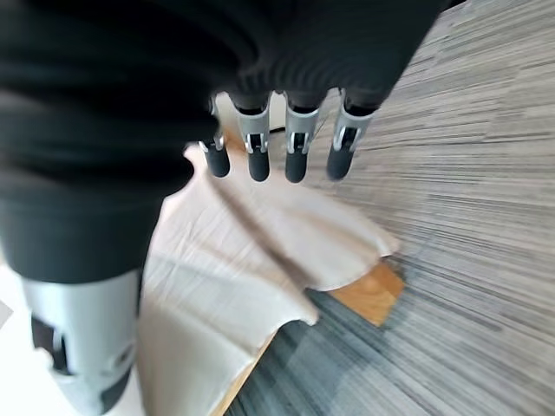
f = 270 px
Operator: Which of the two, the point at column 61, row 252 or the point at column 237, row 380, is further from the camera?
Robot: point at column 237, row 380
Operator: What's the distance to the point at column 316, row 190 from the camera position, in inches? Just the number.
Robot: 19.2
Operator: quick check: the point at column 355, row 338 or the point at column 529, row 212 closer to cam?
Robot: point at column 529, row 212
Operator: How much further from the camera does the point at column 468, row 55 appear to be than the point at column 342, row 66, in inches? Just the number.
Robot: 28.9
Operator: I need the actual distance from the point at column 342, row 66 to the point at column 355, row 338, not the on-screen one. (in inches) Just the number.
Robot: 26.0
